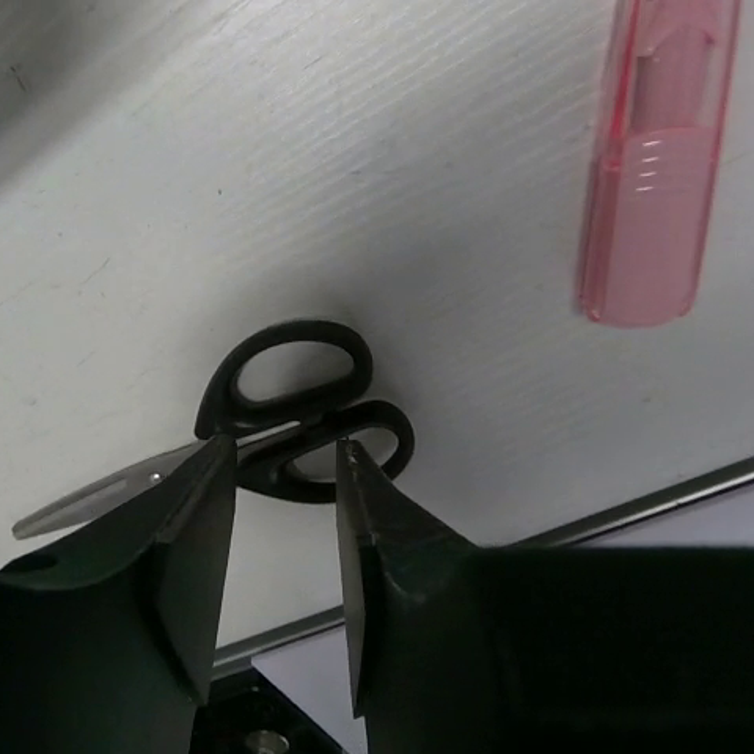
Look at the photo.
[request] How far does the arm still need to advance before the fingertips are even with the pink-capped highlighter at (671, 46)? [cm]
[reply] 5.3 cm forward.
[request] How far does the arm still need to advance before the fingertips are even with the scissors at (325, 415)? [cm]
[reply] 3.1 cm forward.
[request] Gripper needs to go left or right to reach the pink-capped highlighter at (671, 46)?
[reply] Right for the pink-capped highlighter at (671, 46).
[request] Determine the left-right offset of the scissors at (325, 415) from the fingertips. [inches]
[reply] 0.4 in right.
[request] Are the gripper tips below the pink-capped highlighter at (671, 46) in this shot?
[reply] Yes.
